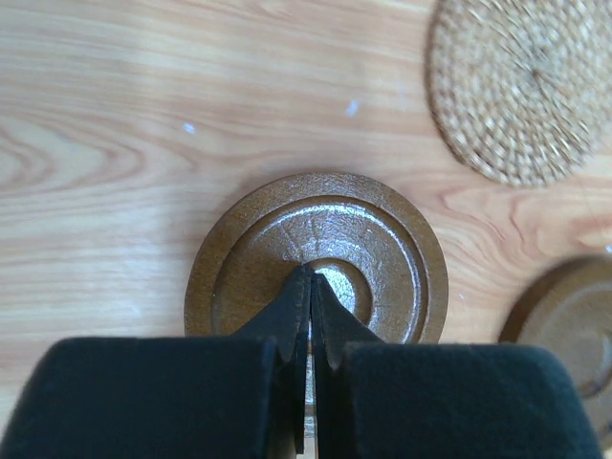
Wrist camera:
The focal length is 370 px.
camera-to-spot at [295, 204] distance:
143 millimeters
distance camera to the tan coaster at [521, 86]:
165 millimeters
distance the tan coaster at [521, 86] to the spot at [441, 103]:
41 millimeters
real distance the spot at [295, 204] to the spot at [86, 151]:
75 millimeters
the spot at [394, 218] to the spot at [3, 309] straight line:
146 millimeters
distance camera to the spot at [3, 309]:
128 millimeters
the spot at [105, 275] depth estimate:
135 millimeters
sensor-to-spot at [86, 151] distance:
128 millimeters
